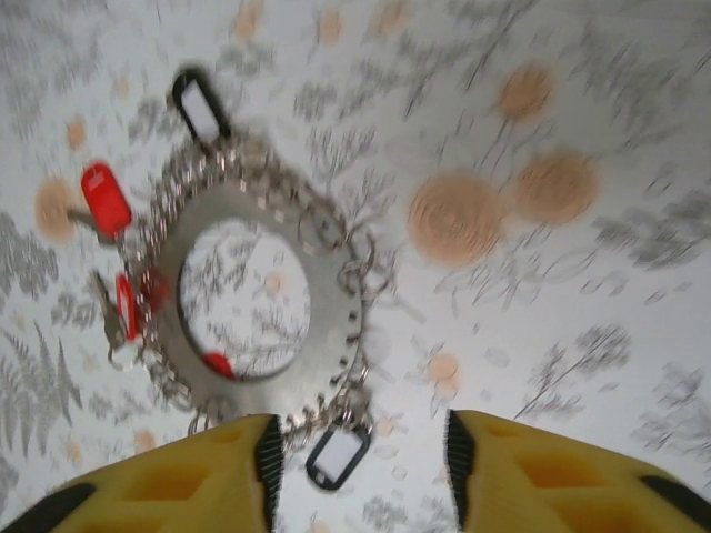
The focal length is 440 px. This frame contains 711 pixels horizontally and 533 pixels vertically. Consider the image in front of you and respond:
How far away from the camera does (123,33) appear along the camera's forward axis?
0.25 metres

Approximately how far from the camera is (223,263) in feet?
0.77

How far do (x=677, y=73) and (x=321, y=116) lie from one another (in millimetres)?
139

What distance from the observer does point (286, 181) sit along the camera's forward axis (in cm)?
21.4

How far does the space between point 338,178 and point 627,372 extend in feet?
0.47

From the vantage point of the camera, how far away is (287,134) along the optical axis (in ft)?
0.69

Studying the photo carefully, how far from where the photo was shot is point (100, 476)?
6.6cm

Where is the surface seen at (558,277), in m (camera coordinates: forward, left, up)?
(0.171, -0.079, -0.004)

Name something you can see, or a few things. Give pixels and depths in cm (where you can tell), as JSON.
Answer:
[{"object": "black tag", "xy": [337, 455], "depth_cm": 21.8}, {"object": "keyring", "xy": [330, 290]}]

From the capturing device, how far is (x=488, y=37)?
6.76 inches

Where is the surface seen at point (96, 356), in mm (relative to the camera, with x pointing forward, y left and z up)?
(282, 172, -60)

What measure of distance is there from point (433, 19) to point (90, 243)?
0.786 ft

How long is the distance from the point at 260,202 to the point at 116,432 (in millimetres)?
189

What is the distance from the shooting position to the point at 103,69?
254 mm

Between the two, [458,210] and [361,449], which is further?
[361,449]

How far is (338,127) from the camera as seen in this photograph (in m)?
0.20

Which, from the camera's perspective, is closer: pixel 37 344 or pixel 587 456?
pixel 587 456
